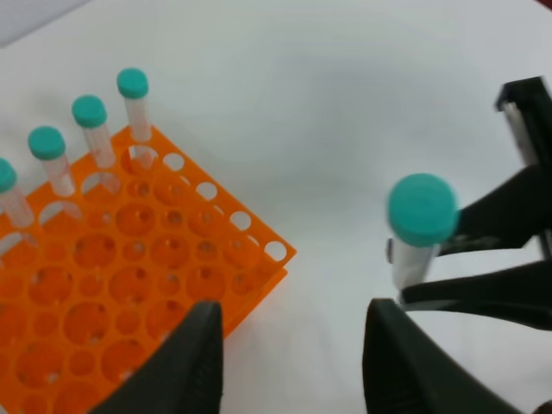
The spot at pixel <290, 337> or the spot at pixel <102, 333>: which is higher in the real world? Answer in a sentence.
The one that's higher is the spot at pixel <102, 333>.
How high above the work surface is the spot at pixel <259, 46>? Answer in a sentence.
Measured up from the work surface, the spot at pixel <259, 46> is at 0.0 in.
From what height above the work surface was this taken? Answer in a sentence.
The camera is 15.5 in above the work surface.
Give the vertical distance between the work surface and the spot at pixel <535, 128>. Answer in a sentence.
Relative to the work surface, the height of the spot at pixel <535, 128> is 8.8 in.
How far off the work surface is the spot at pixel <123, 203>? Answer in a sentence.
Measured up from the work surface, the spot at pixel <123, 203> is at 1.8 in.
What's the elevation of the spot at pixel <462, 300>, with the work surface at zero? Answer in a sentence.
Relative to the work surface, the height of the spot at pixel <462, 300> is 8.0 in.
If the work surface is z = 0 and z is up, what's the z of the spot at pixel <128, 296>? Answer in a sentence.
The spot at pixel <128, 296> is 2.1 in above the work surface.
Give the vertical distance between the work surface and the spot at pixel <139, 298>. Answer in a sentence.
The spot at pixel <139, 298> is 2.1 in above the work surface.
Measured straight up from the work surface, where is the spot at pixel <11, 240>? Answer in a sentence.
Relative to the work surface, the height of the spot at pixel <11, 240> is 2.0 in.
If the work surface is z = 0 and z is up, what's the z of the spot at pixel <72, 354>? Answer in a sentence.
Measured up from the work surface, the spot at pixel <72, 354> is at 2.3 in.
